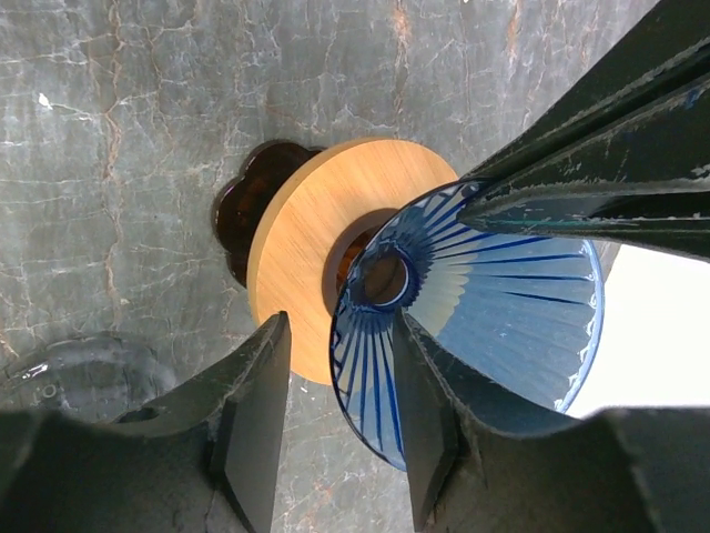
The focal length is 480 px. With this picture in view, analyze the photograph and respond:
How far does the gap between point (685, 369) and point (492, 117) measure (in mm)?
348

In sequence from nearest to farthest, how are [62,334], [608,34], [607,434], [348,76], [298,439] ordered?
[607,434] → [62,334] → [348,76] → [298,439] → [608,34]

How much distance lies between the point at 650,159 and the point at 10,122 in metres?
0.241

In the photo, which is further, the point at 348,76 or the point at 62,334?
the point at 348,76

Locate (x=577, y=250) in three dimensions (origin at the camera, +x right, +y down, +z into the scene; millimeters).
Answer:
(73, -5, 159)

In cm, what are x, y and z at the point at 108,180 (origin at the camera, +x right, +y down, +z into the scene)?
(-12.3, -4.3, 23.5)

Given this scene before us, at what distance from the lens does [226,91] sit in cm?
25.1

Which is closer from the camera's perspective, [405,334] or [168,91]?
[405,334]

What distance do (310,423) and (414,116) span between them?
0.237m

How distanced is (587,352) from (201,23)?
8.91 inches

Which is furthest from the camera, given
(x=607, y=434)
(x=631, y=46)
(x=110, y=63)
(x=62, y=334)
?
(x=62, y=334)

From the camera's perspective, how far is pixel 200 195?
0.861 ft

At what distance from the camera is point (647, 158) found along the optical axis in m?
0.098

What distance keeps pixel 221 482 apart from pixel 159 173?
214mm

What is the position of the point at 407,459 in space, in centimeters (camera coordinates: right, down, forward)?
(1.2, 4.6, 11.3)

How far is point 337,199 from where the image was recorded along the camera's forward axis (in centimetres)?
19.8

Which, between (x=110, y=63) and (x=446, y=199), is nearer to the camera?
(x=446, y=199)

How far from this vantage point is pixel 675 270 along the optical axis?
51.2 centimetres

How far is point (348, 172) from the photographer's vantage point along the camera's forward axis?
0.197 m

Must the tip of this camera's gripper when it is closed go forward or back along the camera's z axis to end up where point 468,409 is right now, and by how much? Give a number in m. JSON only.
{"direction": "back", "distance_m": 0.074}

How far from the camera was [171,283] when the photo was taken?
0.270m

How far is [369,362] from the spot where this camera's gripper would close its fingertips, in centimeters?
1.7

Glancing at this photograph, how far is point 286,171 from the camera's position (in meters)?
0.271

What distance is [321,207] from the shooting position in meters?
0.195

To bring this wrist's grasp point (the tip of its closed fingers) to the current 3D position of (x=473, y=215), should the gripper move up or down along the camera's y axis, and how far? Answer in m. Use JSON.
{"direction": "up", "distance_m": 0.032}

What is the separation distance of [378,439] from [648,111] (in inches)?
4.27

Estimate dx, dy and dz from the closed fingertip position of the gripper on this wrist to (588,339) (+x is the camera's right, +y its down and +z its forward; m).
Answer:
(0.084, 0.008, 0.015)
